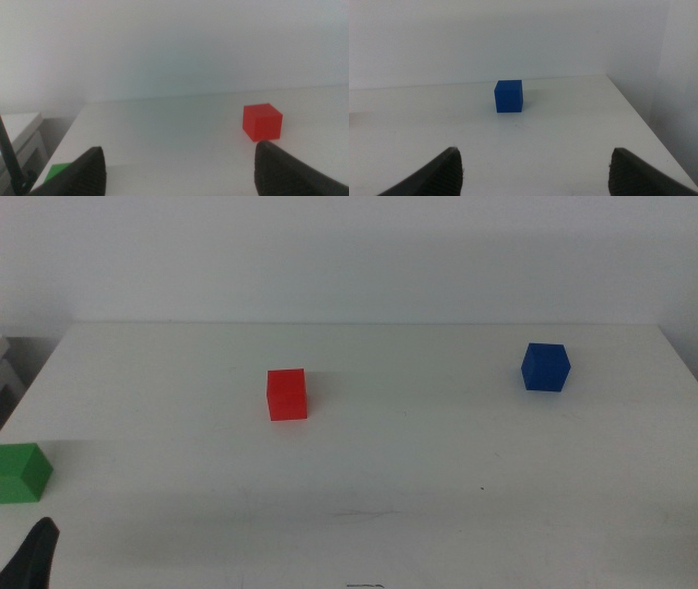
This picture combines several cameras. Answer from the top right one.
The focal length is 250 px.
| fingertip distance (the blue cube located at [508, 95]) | 35.8 centimetres. |
